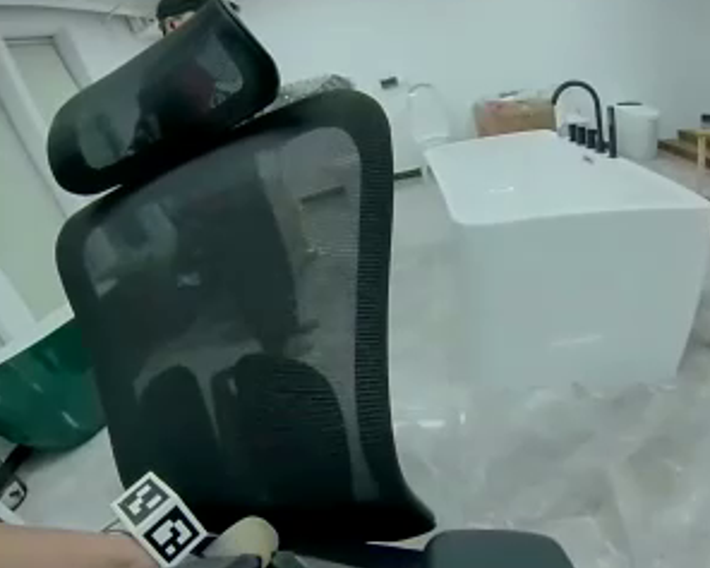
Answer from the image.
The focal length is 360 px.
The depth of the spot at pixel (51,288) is 2.0 metres.
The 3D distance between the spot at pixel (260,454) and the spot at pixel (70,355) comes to 1.5 metres.
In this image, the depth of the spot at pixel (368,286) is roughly 0.4 metres.
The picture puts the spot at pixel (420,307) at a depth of 1.7 metres.
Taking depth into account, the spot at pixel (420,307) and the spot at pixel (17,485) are 2.2 metres apart.
